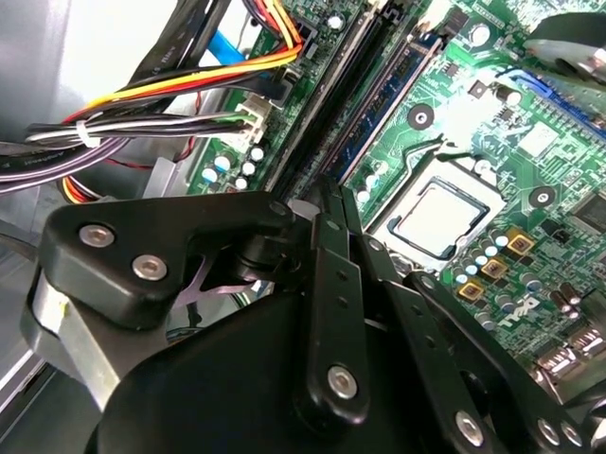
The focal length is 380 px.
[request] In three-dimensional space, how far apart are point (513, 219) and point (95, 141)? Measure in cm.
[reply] Straight line: 19.3cm.
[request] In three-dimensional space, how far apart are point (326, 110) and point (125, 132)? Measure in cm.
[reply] Straight line: 8.3cm.
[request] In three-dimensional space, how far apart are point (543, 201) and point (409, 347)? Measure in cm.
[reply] Straight line: 14.8cm.
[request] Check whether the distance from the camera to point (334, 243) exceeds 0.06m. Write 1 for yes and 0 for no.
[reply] 1
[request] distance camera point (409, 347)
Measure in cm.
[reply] It's 7.9cm away.
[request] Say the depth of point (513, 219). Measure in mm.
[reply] Point (513, 219) sits about 191mm away.
